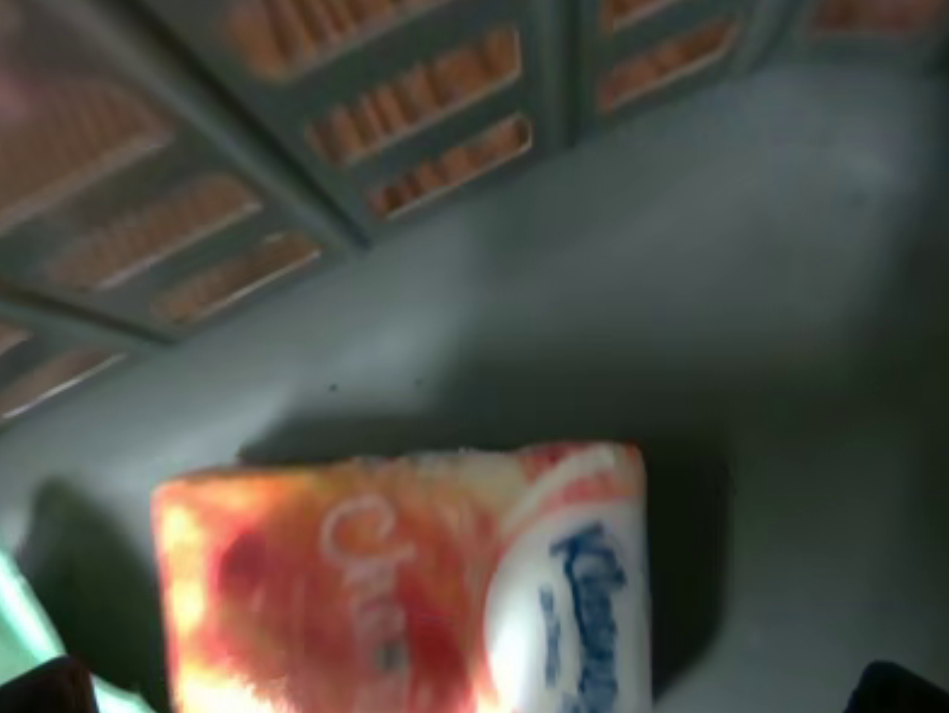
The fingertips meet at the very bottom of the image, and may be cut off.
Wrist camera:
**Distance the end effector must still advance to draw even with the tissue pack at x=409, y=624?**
approximately 0.017 meters

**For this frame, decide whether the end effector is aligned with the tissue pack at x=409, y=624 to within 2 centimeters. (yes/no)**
yes

